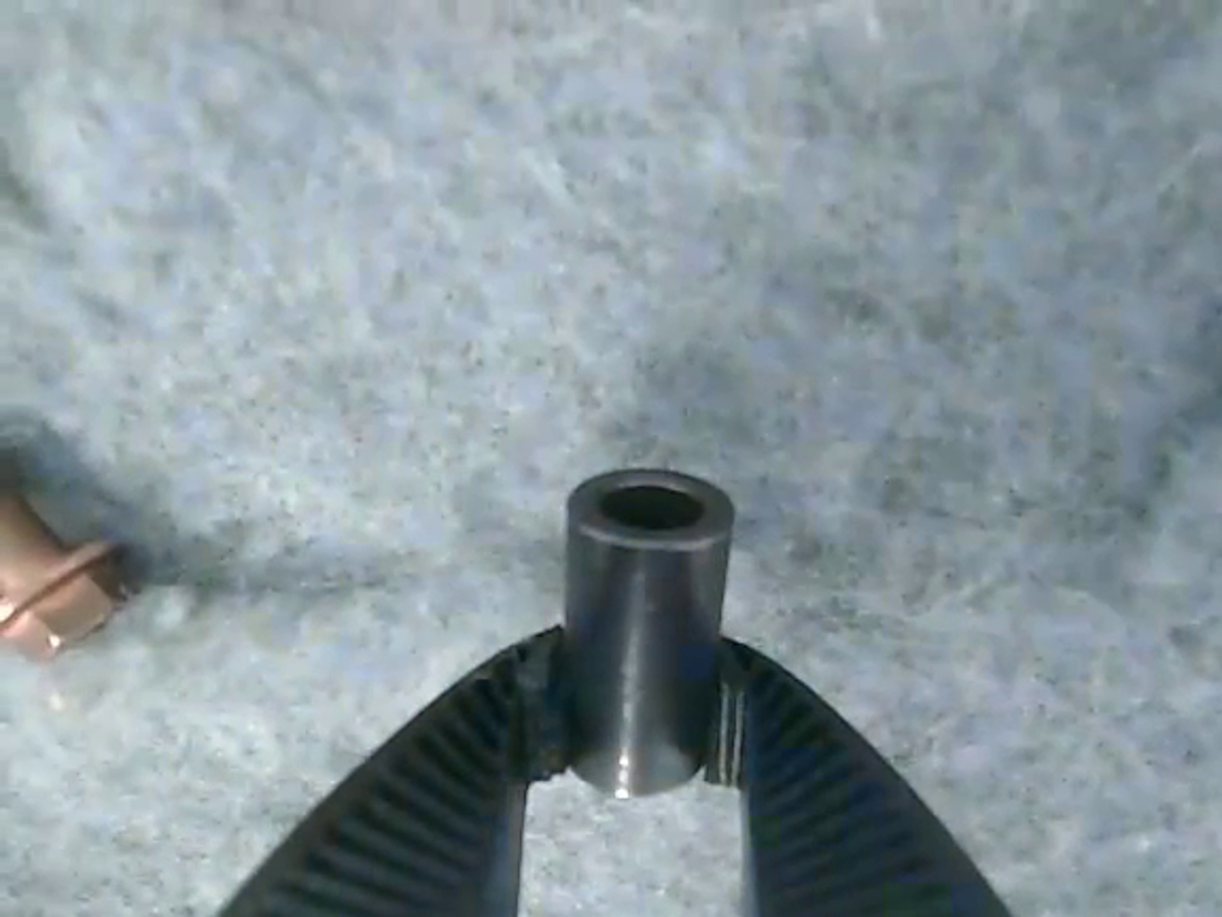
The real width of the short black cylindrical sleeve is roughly 0.019 metres.
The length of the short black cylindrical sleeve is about 0.040 metres.
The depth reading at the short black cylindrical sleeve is 0.107 metres.
